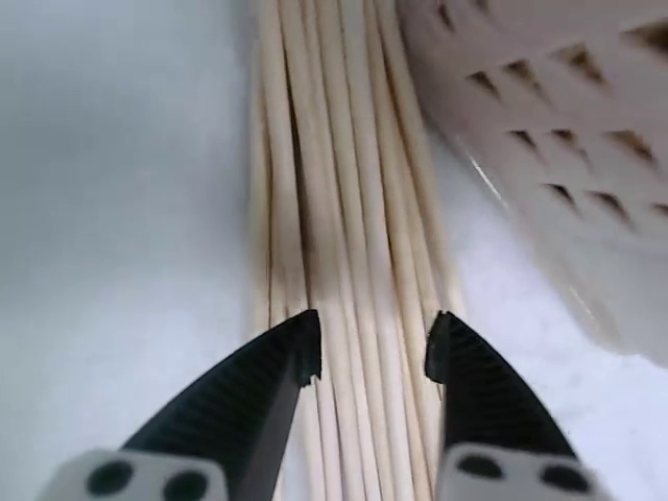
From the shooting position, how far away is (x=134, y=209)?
0.493 ft

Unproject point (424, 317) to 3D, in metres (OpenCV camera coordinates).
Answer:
(0.026, 0.022, 0.153)

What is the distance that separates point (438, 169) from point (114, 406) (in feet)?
0.449

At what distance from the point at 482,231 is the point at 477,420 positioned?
3.52 inches

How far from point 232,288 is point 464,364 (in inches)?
3.34

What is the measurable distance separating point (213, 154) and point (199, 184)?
10mm

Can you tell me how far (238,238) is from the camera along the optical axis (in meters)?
0.158

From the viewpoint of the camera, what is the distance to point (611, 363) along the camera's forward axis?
0.601 feet

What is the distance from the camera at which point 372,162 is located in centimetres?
15.2

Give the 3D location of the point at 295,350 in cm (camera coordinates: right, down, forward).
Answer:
(-1.3, 2.6, 12.1)

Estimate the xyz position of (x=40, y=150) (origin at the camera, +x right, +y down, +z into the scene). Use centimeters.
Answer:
(-9.2, -3.0, 14.2)

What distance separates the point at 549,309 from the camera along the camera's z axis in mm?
175

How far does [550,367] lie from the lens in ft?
0.589

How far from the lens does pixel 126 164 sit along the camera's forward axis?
0.483 feet

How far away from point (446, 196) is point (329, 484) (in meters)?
0.105

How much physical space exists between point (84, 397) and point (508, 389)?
0.450ft

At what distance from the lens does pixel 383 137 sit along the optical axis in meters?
0.153

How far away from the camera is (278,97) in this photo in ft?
0.473
